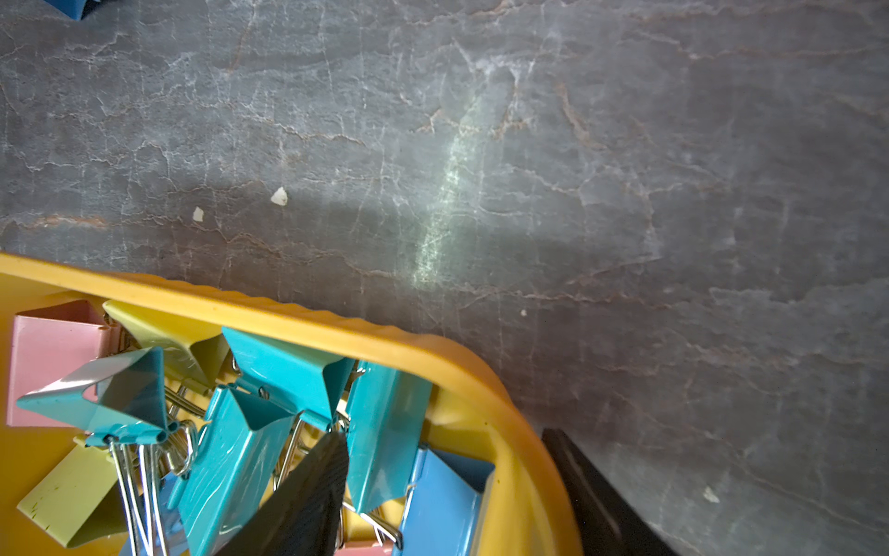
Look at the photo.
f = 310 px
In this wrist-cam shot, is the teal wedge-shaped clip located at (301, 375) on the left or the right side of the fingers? Left
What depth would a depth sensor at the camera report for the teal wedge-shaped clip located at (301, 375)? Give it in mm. 117 millimetres
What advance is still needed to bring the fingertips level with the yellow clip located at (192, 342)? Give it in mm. 43 millimetres
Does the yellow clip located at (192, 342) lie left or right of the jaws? Left
